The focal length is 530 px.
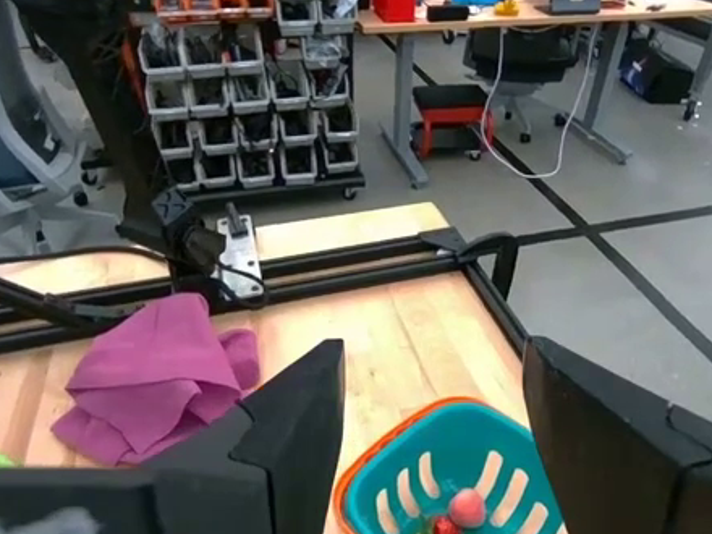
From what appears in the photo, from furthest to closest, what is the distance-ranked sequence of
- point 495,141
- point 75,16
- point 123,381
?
point 495,141
point 123,381
point 75,16

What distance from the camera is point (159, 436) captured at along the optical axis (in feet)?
1.718

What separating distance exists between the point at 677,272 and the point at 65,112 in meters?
2.804

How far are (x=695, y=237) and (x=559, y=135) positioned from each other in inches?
43.97

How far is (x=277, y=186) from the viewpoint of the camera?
2353 mm

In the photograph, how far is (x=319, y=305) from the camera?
0.699 meters

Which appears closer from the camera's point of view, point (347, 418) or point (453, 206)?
point (347, 418)

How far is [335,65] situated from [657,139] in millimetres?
2148

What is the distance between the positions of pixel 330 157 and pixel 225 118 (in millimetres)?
488

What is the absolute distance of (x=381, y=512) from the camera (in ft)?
1.515

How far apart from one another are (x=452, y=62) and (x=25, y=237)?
9.946 feet

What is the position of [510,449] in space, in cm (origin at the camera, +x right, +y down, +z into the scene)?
(13.4, 15.8, 44.4)

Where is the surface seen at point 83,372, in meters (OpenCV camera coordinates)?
(-0.276, 0.108, 0.541)

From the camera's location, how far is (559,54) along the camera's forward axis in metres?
2.812

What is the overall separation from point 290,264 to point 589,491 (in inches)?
26.50

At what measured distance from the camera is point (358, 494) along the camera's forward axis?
405 mm

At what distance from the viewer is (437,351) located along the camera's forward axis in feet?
2.067

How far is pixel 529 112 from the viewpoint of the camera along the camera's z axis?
3.321 meters

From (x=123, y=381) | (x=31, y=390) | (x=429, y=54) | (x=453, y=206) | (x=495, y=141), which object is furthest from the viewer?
(x=429, y=54)

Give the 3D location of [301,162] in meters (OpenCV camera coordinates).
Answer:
(-0.241, -0.471, 2.380)

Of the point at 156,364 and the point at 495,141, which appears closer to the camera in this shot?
the point at 156,364

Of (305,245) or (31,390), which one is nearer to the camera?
(31,390)

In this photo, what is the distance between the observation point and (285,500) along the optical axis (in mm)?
65
